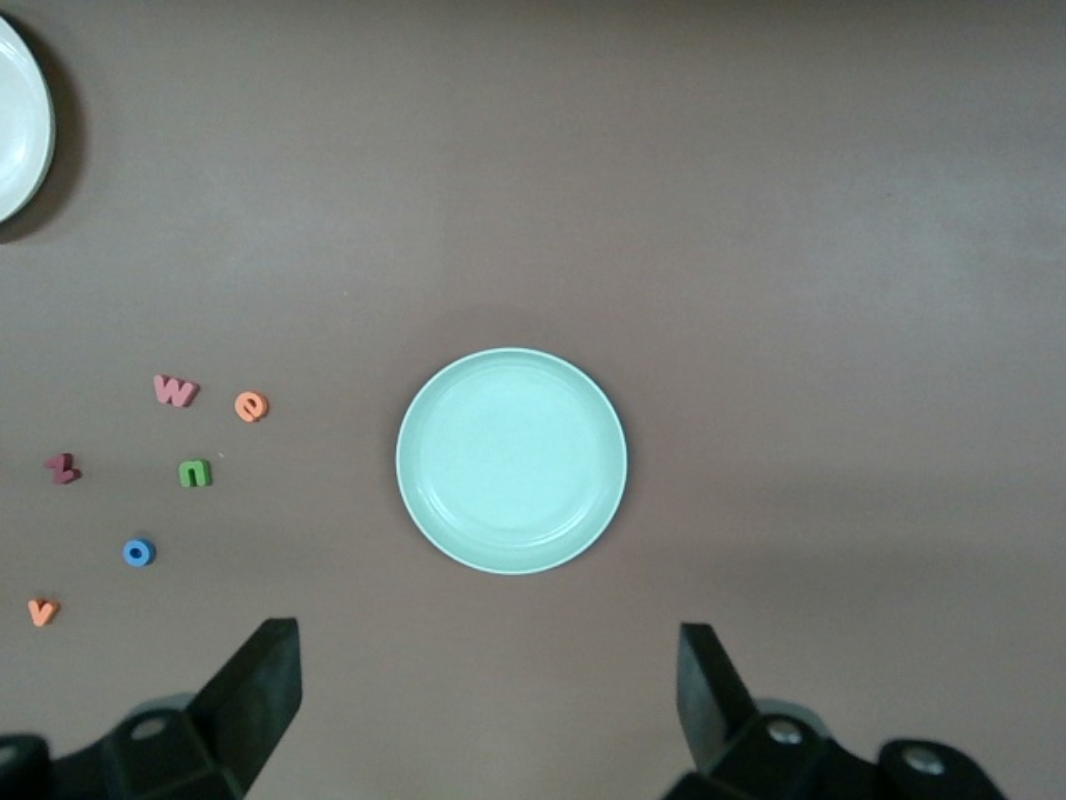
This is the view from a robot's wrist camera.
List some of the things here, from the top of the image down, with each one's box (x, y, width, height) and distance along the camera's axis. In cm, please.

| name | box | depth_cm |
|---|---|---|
| turquoise plate | [396, 348, 230, 227] | 57.2 |
| pink letter w | [153, 375, 45, 32] | 57.6 |
| green letter n | [178, 460, 34, 28] | 58.7 |

